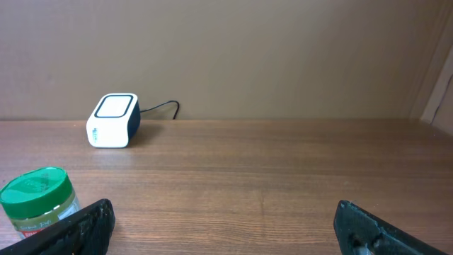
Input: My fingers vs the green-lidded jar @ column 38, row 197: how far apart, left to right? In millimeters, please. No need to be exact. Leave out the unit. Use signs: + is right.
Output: -205
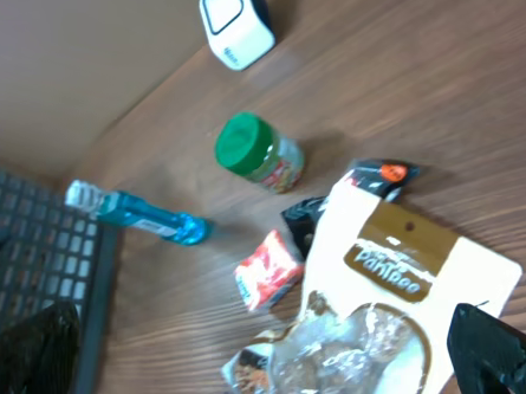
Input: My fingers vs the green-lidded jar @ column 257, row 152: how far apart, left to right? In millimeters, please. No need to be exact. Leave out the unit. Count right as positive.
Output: -10
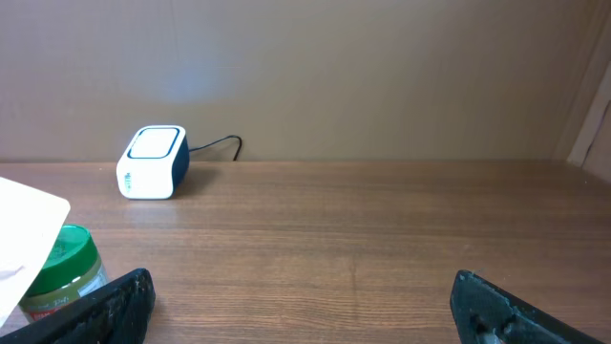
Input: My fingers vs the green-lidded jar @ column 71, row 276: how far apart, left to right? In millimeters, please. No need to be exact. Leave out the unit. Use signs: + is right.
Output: -196
